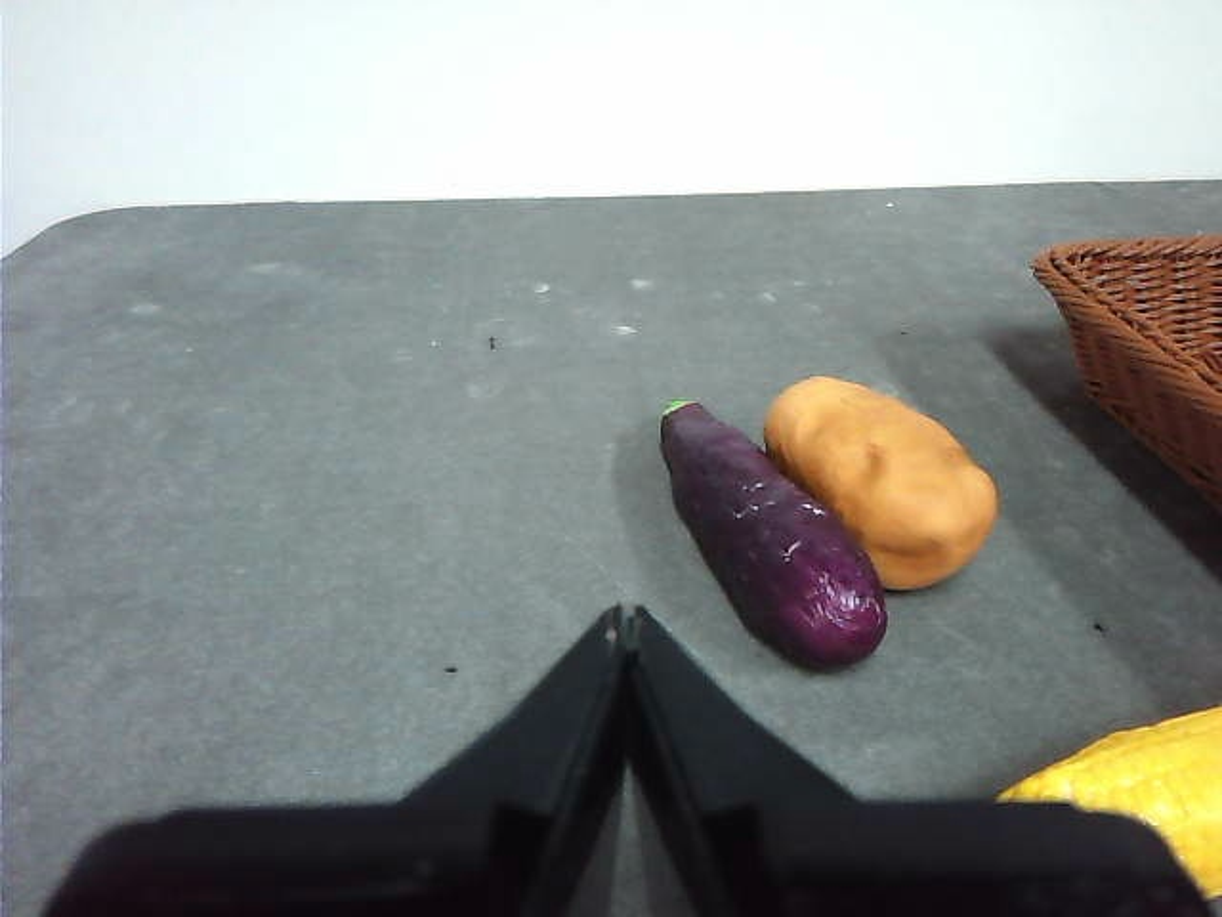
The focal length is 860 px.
**The eggplant vs the yellow corn cob, which is nearer the lens?**
The yellow corn cob.

